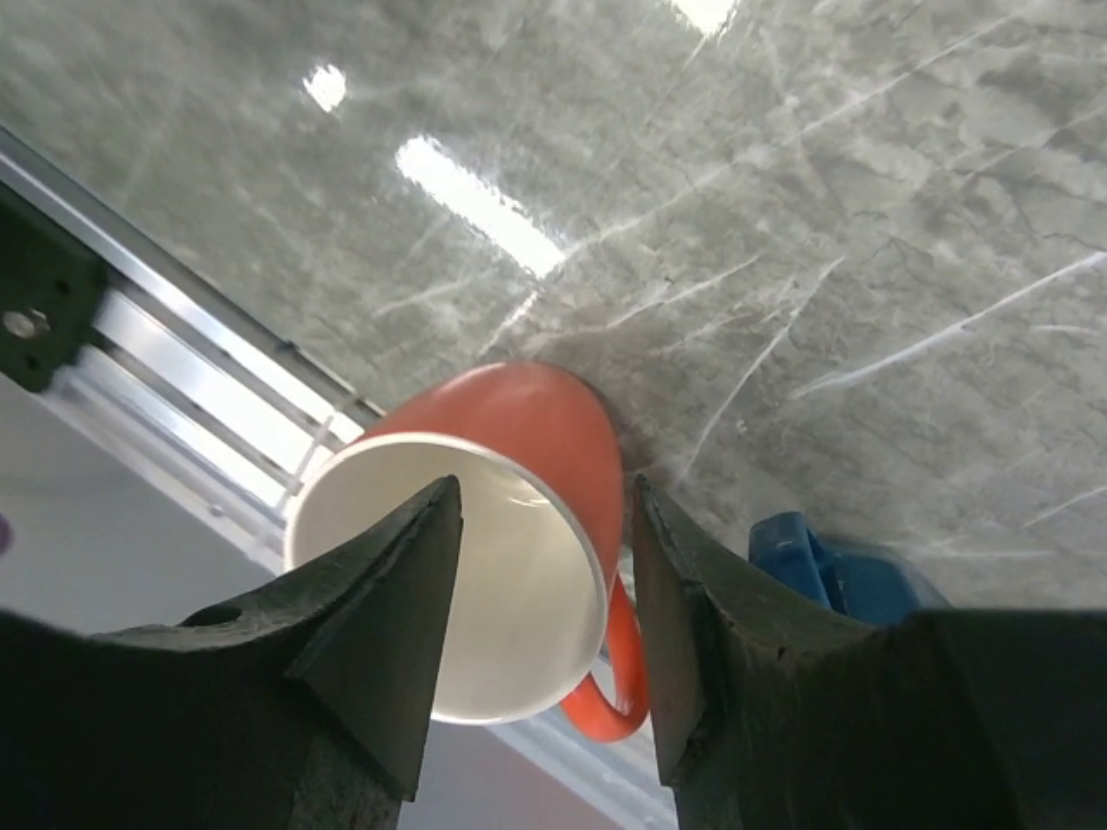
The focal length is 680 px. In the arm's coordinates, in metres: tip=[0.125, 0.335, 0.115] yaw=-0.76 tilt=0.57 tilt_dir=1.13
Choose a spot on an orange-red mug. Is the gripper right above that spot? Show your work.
Orange-red mug: pixel (521, 431)
Spot straight below the gripper: (551, 478)
Error right in the picture ≈ -0.010 m
Error up in the picture ≈ 0.007 m
Picture right, in the arm's axes = (cos(yaw), sin(yaw)) = (cos(-0.76), sin(-0.76)) = (0.725, -0.689)
Picture up, in the arm's axes = (-sin(yaw), cos(yaw)) = (0.689, 0.725)
Move = error right * picture right + error up * picture up = -0.010 * (0.725, -0.689) + 0.007 * (0.689, 0.725) = (-0.002, 0.012) m
Goal = tip + move = (0.125, 0.335) + (-0.002, 0.012) = (0.123, 0.347) m
Length of the move = sqrt((-0.002)^2 + 0.012^2) = 0.012 m
Lined up (within 0.02 m)? 0.012 < 0.02, so yes
